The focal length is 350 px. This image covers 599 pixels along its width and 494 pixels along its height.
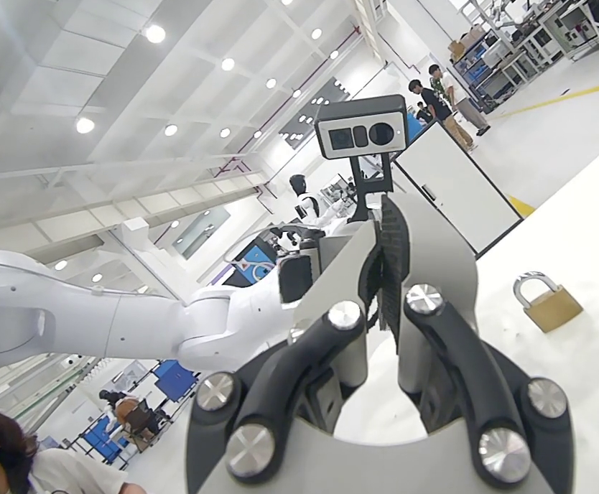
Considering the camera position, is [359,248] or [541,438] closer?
[541,438]

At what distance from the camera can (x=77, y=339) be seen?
1.793ft

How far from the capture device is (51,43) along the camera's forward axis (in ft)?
10.18

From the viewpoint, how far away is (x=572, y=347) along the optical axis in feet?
0.88

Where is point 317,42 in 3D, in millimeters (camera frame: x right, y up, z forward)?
(296, 3583, 5666)

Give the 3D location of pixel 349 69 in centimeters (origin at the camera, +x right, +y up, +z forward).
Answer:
(89.0, 325.8, 591.0)

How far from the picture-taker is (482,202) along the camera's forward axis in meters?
1.89

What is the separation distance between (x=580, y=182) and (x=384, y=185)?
1.273 feet

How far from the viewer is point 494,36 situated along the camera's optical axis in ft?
15.39

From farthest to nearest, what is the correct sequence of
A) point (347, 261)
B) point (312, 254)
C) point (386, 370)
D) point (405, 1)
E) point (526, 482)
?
point (405, 1) → point (386, 370) → point (312, 254) → point (347, 261) → point (526, 482)

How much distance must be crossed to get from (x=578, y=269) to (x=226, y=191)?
244.32 inches

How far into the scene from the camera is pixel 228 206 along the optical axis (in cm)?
615.3

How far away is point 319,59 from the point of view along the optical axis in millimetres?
5963

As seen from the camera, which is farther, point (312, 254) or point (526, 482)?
point (312, 254)

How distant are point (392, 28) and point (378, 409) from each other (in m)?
6.60

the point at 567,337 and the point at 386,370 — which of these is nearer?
the point at 567,337

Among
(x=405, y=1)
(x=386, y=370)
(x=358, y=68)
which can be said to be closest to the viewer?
(x=386, y=370)

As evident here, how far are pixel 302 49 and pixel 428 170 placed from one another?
4.56 metres

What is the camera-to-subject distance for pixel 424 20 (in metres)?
4.32

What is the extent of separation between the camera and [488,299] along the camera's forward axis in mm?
442

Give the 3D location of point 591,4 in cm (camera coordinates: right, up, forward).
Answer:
(321.5, 270.4, 295.9)

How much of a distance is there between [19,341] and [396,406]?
0.52 m

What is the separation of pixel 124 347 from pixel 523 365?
540 mm
